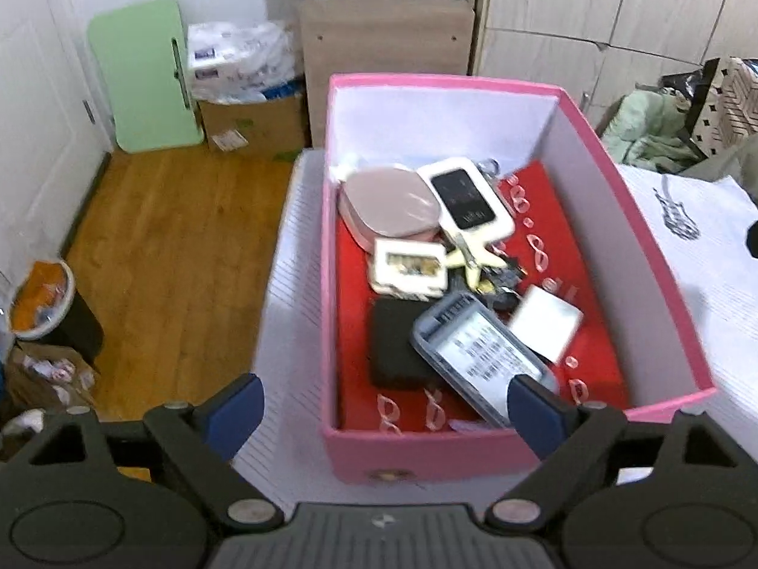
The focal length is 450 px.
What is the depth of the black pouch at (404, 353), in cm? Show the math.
True size ≈ 6.0 cm
Endpoints: (404, 299), (404, 389)
Size in pixels = 389 − 299 = 90 px
Depth = focal length × true size ÷ size in pixels = 450 × 6.0 ÷ 90 = 30.0 cm
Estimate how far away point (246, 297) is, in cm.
119.5
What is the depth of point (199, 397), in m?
1.018
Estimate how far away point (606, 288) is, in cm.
30.1
